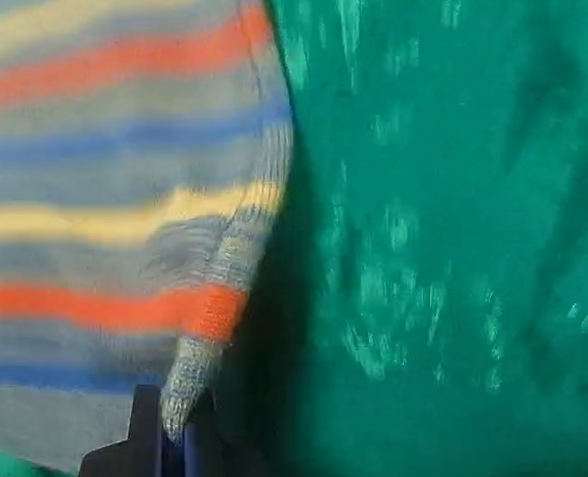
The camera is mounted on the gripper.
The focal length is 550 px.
How far away from the viewer does the green cloth at (565,92) sit? (Unit: centimetres) Answer: 12.2
Which object lies further away from the lens, the spot at pixel (69,148) or the spot at pixel (367,378)? Answer: spot at pixel (69,148)
Guess how far the spot at pixel (407,329) is from the lens. (Unit: centimetres) Answer: 11.9
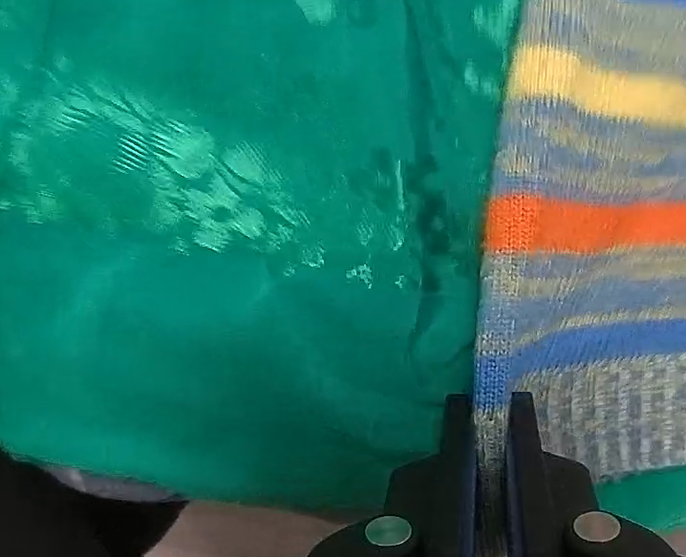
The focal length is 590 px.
How far away from the viewer does the spot at pixel (144,383) sit? (Unit: centimetres) Answer: 10.5
Guess how far the spot at pixel (120,20) is from the lens. (Unit: centimetres) Answer: 11.3
